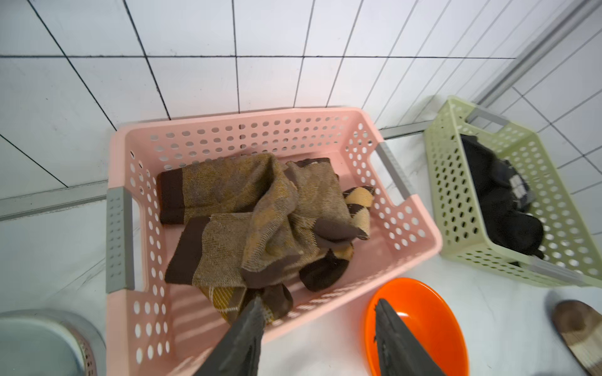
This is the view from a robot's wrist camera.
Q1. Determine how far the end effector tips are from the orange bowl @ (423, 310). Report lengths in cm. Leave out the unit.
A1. 20.6

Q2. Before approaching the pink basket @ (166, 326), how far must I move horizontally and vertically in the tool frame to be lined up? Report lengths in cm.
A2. 12.9 left; 9.9 down

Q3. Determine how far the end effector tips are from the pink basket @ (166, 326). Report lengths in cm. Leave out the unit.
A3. 17.1

